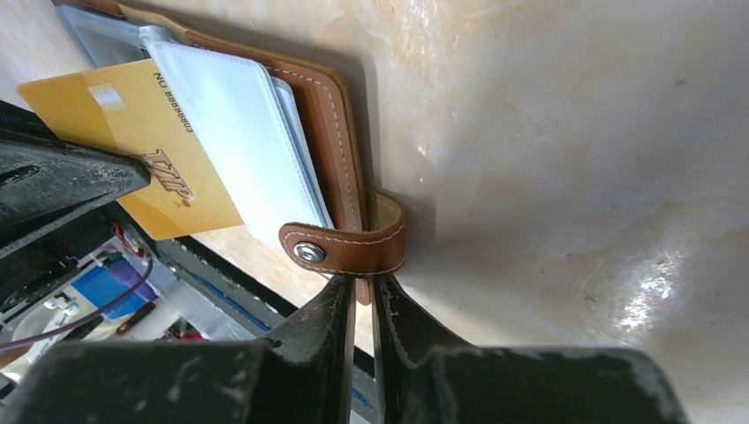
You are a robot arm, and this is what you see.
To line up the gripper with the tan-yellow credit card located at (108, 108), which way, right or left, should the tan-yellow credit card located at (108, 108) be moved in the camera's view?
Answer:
right
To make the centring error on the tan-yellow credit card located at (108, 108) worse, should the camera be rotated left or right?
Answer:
right
